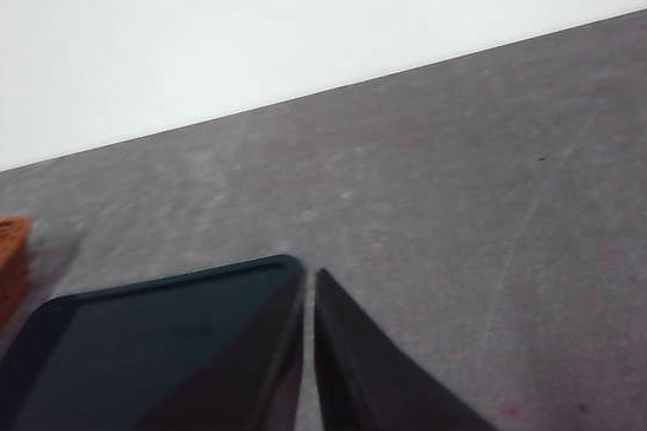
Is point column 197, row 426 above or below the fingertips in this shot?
Below
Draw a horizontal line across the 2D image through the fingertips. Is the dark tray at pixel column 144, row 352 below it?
Yep
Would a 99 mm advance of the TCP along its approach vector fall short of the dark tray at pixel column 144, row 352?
Yep
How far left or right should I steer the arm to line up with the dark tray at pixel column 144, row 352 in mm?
128 left
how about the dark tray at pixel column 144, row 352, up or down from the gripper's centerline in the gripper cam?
down
